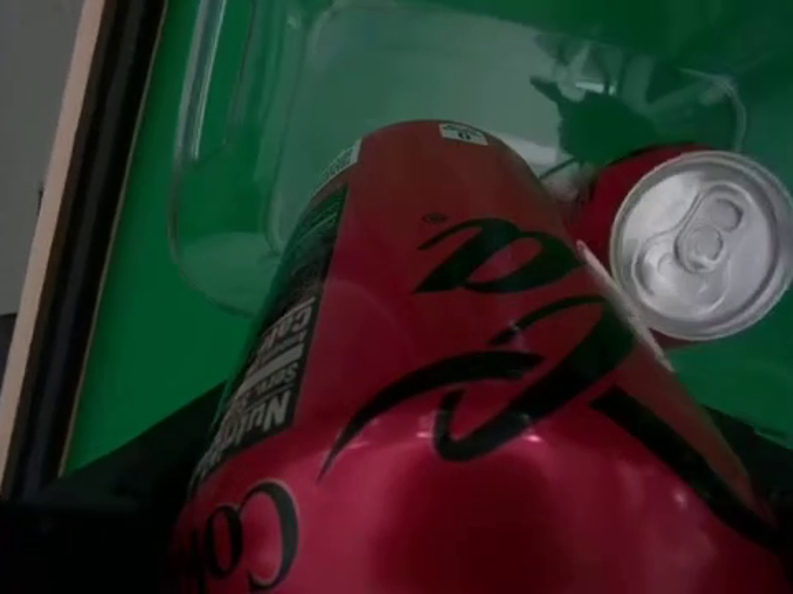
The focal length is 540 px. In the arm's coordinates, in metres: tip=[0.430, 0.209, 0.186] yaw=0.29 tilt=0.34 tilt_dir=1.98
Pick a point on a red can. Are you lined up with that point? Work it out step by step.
Red can: at (465, 447)
Going straight down, the gripper lands at: (416, 394)
Gap right in the image: about 0.002 m
Gap up in the image: about 0.005 m, ignoring height (the point only appears below the landing spot because of the viewpoint)
Image right, in the arm's axes = (cos(yaw), sin(yaw)) = (cos(0.29), sin(0.29)) = (0.958, 0.286)
Image up, in the arm's axes = (-sin(yaw), cos(yaw)) = (-0.286, 0.958)
Move = gap right * image right + gap up * image up = 0.002 * (0.958, 0.286) + 0.005 * (-0.286, 0.958) = (0.000, 0.005) m
Target = tip + move = (0.430, 0.209) + (0.000, 0.005) = (0.430, 0.214) m
Distance to move = sqrt(0.000^2 + 0.005^2) = 0.005 m
Lined up (within 0.02 m)? 0.005 < 0.02, so yes
